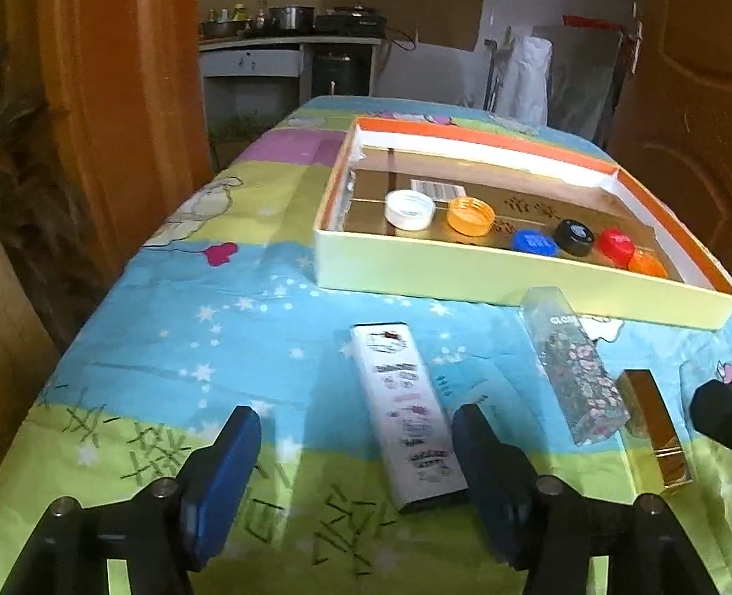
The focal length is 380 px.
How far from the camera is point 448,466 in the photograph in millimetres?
113

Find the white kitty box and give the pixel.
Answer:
[407,411]

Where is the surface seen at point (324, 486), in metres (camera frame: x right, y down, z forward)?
(-0.014, 0.063, 0.113)

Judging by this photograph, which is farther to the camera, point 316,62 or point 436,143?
point 316,62

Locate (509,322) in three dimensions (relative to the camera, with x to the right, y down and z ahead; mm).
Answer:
(73, 12, 180)

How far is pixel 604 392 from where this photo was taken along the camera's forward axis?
5.06 inches

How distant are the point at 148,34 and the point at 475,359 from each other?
274 millimetres

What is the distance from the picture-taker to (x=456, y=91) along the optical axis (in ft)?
6.139

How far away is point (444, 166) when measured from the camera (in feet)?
1.063

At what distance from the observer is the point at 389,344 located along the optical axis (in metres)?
0.152

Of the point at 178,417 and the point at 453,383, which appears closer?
the point at 178,417

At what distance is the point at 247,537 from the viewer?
96 millimetres

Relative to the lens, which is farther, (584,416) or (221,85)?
(221,85)

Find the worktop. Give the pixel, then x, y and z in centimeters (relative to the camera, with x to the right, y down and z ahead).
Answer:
[180, 352], at (-8.1, 2.4, 14.8)

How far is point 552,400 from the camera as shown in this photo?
0.146 meters

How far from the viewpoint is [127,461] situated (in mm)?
107

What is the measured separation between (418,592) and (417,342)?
106 mm

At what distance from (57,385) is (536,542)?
18.9cm

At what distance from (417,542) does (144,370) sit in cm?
12.8
